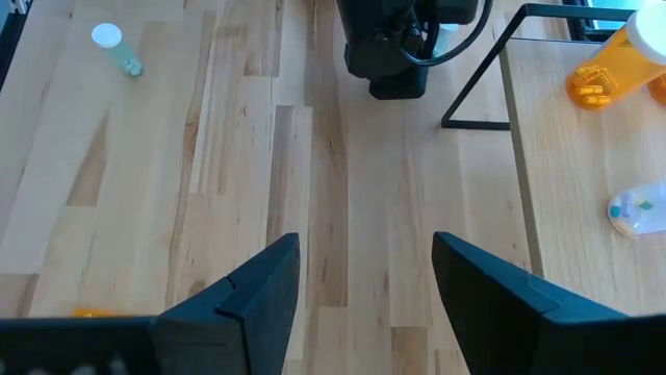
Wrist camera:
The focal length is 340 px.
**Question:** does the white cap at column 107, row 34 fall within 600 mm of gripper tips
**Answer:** yes

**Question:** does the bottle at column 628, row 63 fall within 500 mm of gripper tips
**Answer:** yes

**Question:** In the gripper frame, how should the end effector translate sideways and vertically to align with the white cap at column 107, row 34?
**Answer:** 256 mm to the left and 84 mm up

